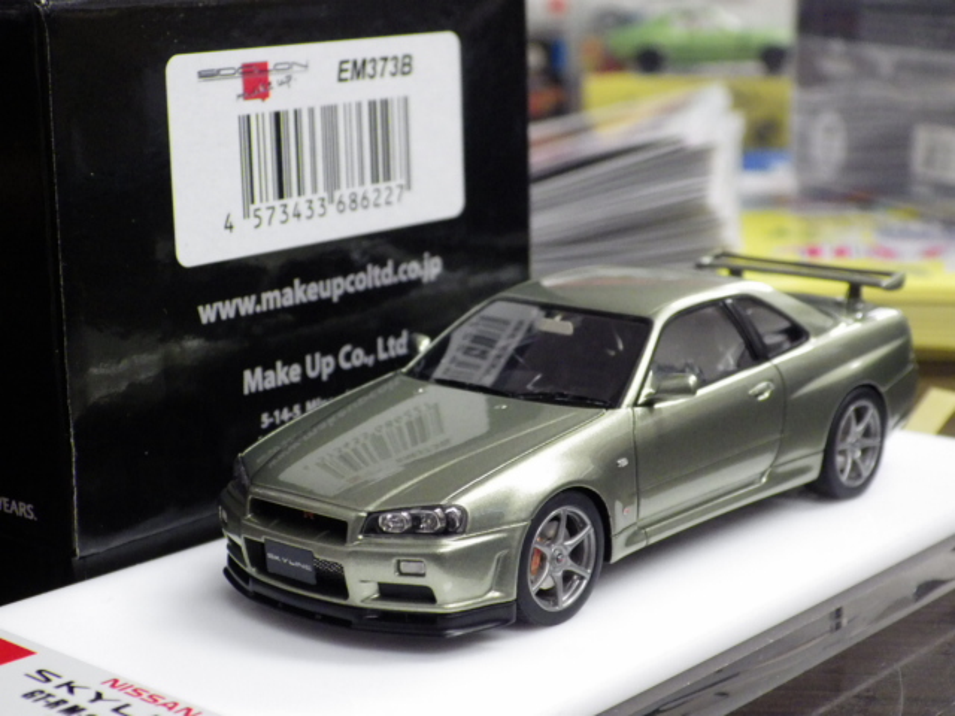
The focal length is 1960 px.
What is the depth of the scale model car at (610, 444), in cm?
24.2
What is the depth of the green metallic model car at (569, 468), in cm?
24.2
